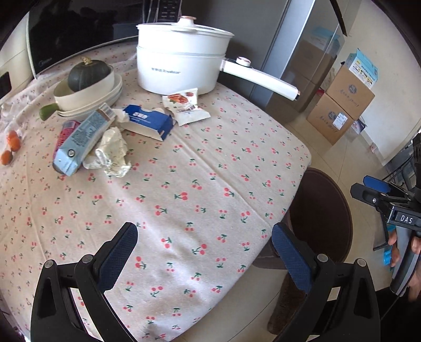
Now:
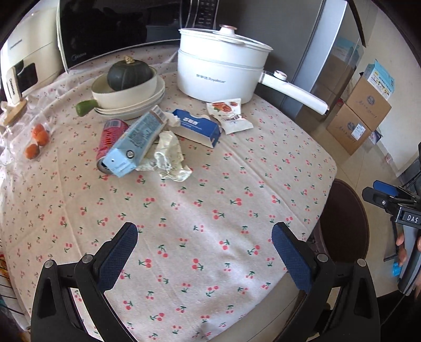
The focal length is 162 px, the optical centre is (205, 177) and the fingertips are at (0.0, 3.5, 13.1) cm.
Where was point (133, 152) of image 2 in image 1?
[74, 151]
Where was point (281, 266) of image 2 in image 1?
[234, 268]
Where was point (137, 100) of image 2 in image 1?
[92, 99]
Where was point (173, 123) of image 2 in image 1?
[121, 119]
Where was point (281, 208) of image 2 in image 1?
[236, 201]
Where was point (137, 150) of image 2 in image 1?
[79, 148]
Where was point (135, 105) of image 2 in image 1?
[90, 104]
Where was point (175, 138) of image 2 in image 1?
[118, 133]
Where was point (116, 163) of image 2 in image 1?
[62, 163]
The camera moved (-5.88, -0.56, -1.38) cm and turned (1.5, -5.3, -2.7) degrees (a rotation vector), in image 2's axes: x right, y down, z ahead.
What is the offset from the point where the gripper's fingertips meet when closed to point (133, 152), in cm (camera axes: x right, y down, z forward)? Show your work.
In image 1: (74, 151)
Lens distortion: too large to triangulate
Depth: about 17.6 cm
Right of the camera: about -8.5 cm
Down from the camera: about -2.9 cm
Offset = (right, down, depth) - fingertips = (-8.5, -2.9, 17.6) - (0.0, 3.5, 13.1) = (-8.5, -6.4, 4.5) cm
Between the fingers? no
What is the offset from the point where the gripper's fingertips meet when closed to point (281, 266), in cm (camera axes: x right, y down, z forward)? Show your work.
In image 1: (234, 268)
Lens distortion: too large to triangulate
Depth: about 18.2 cm
Right of the camera: about 10.5 cm
Down from the camera: about 12.5 cm
Offset = (right, down, depth) - fingertips = (10.5, 12.5, 18.2) - (0.0, 3.5, 13.1) = (10.5, 9.0, 5.1) cm
Between the fingers? no
